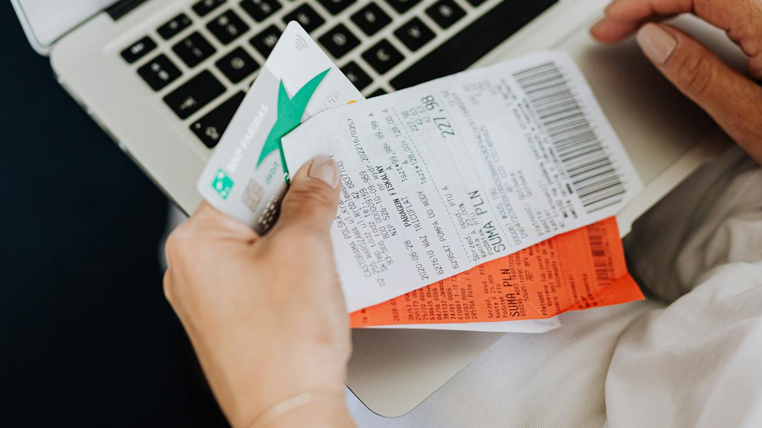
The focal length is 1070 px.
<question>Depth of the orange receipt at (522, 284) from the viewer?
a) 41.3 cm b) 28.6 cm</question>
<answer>a) 41.3 cm</answer>
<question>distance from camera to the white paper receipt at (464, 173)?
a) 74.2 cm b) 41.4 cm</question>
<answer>b) 41.4 cm</answer>
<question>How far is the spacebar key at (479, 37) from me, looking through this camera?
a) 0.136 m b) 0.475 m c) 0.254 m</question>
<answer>b) 0.475 m</answer>
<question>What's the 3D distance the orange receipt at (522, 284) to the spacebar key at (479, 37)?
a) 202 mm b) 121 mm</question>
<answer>b) 121 mm</answer>
